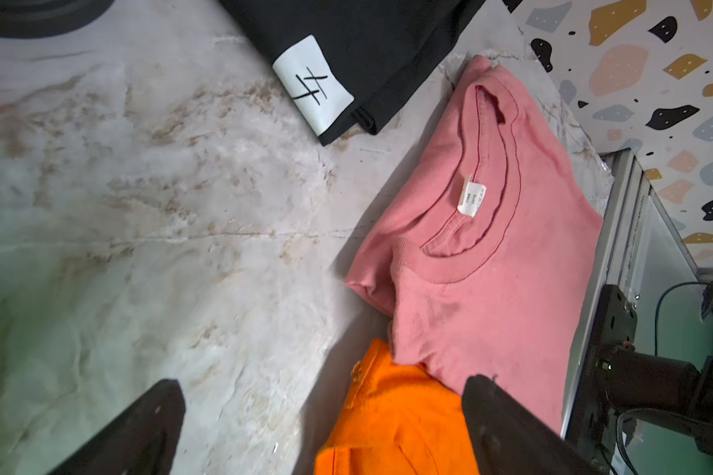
How far sideways must you move the gripper to be aligned with the dusty pink t-shirt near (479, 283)?
12 cm right.
Move the end effector until it points at the white sticker near (322, 98) — how far in each direction, sideways and vertical?
0 cm left and 7 cm up, roughly.
Along the viewing direction, how far away is the white sticker near (322, 98)?
Roughly 19 cm.
Still short of the dusty pink t-shirt after the jaws advance 20 cm straight ahead? Return a boolean.
false
